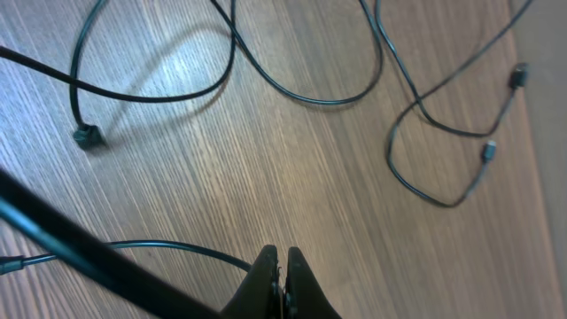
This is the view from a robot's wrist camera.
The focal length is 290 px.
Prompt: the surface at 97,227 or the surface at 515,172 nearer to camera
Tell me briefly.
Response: The surface at 97,227 is closest.

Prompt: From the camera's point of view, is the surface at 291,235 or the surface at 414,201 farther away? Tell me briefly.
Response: The surface at 414,201 sits farther back.

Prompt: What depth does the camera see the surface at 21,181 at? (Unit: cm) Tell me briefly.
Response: 19.2 cm from the camera.

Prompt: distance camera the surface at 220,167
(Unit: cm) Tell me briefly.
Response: 23.4 cm or so.

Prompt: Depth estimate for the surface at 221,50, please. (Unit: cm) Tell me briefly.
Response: 23.3 cm from the camera.

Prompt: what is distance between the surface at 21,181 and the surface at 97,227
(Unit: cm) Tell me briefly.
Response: I get 5.6 cm.

